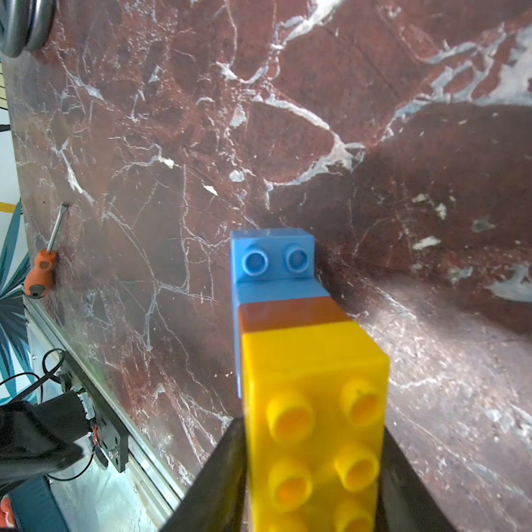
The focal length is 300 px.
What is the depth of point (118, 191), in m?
0.282
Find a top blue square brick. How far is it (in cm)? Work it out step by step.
Pixel: (271, 253)
Endpoints: (231, 256), (313, 253)
Apparent span = √((313 − 231)² + (256 − 253)²) = 82 px
Actual span ≈ 3.1 cm
Depth = focal length × actual span ÷ apparent span = 300 × 3.1 ÷ 82 = 11.3 cm
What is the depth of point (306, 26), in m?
0.142
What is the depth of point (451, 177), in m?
0.118
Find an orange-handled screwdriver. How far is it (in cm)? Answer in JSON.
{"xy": [41, 275], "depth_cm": 42.5}
